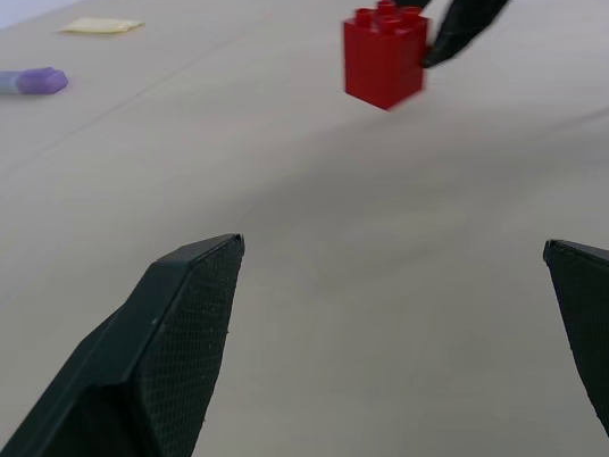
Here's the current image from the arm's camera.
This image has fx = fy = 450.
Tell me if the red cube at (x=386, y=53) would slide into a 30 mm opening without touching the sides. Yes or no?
no
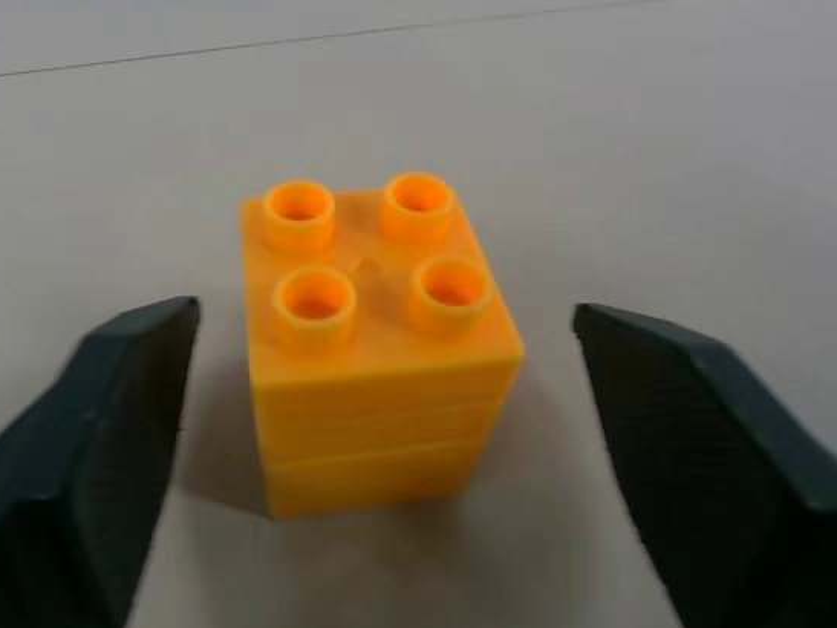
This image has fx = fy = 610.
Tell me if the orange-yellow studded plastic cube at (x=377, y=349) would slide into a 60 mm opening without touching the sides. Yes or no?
yes
